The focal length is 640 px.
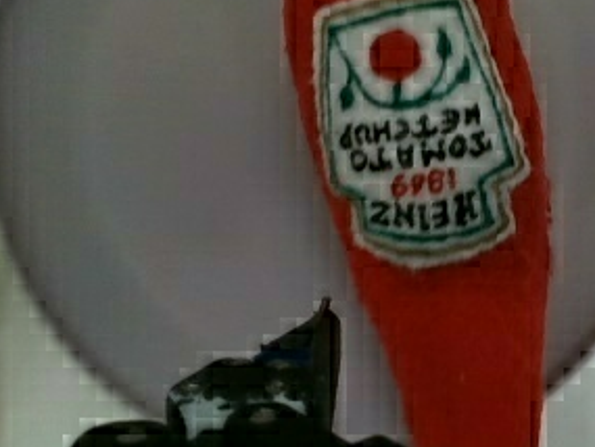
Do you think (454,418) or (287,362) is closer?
(287,362)

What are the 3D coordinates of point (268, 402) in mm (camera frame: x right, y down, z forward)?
(-5, 29, 107)

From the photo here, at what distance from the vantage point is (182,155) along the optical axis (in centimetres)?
21.7

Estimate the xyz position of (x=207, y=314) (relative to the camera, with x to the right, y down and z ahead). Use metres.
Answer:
(-0.029, 0.030, 0.218)

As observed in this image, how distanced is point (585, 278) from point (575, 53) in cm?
7.5

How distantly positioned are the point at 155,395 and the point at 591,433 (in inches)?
5.63

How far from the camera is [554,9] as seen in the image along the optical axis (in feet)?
0.666

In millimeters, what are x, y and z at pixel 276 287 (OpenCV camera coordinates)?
(-7, 21, 216)

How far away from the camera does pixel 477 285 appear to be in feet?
0.622

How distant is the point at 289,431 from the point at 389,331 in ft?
0.342

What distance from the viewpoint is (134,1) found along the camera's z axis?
21.4 centimetres

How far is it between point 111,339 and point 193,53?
0.319 feet

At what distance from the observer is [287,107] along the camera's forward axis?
0.700 feet

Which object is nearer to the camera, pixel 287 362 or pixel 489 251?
pixel 287 362

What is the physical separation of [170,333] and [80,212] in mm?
49

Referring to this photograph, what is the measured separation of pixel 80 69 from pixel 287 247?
88 mm

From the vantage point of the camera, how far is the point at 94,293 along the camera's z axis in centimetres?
21.9

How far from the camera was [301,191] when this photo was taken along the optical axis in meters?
0.214

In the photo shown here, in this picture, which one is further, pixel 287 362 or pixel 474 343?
pixel 474 343

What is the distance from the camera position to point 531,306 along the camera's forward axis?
189mm

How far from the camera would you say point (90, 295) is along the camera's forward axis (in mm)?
219
